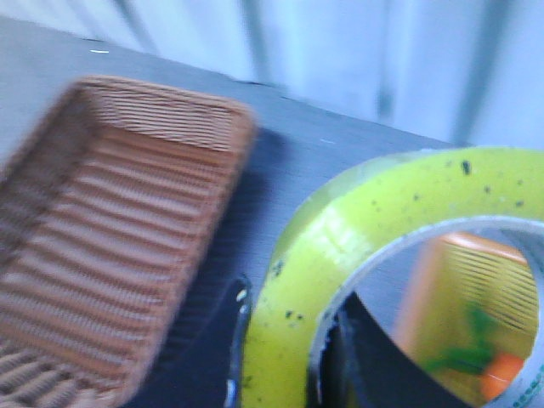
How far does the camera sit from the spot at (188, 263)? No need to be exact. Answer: 0.35m from the camera.
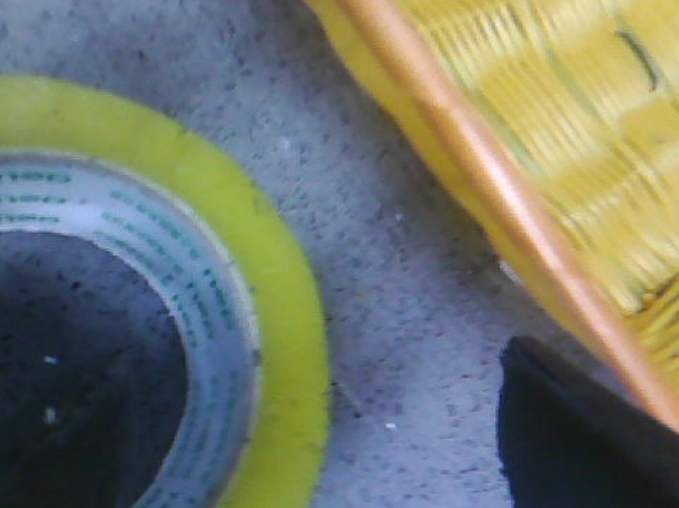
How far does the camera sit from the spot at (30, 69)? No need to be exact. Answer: 0.17m from the camera.
